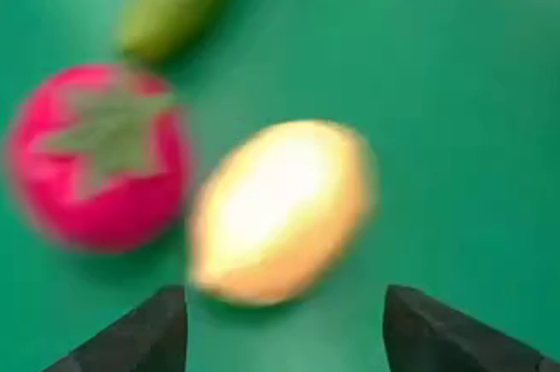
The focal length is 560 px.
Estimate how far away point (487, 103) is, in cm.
26.6
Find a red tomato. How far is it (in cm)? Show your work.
Pixel: (98, 149)
Opposite edges: (97, 65), (97, 249)
Apparent size = 249 − 65 = 184 px
Physical size ≈ 6.5 cm
Distance = focal length × physical size / apparent size = 560 × 6.5 / 184 = 19.8 cm
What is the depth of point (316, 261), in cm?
19.0
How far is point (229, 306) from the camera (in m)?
0.23
